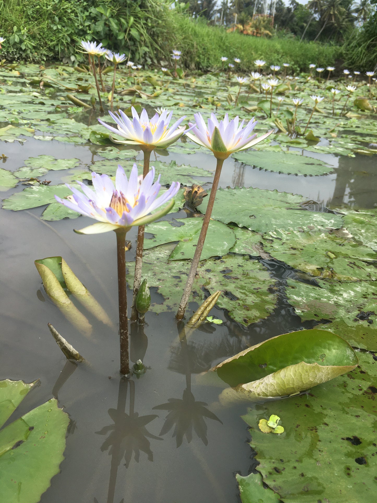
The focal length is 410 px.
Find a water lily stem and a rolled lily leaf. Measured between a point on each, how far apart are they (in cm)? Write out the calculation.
Water lily stem: at (139, 247), depth ≈ 49.8 cm
Rolled lily leaf: at (285, 365), depth ≈ 43.3 cm
Difference across the image ≈ 20.5 cm
Depth difference = 49.8 - 43.3 = 6.5 cm
Distance = √(difference across the image² + depth difference²) = √(20.5² + 6.5²) = 21.5 cm
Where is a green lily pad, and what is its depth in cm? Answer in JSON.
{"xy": [267, 210], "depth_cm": 79.0}
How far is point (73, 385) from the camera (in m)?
0.43
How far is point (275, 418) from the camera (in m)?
0.41
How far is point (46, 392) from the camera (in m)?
0.42
